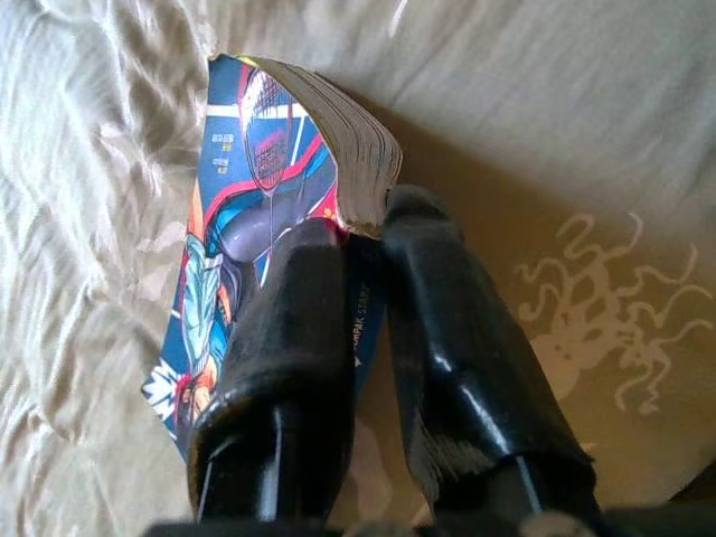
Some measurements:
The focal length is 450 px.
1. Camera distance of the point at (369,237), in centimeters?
~8.2 cm.
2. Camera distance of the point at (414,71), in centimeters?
~16.0 cm.
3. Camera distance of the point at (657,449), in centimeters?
~13.1 cm.
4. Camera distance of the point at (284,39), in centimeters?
~19.4 cm.
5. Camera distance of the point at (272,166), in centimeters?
~17.2 cm.
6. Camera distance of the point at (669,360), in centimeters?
~12.9 cm.
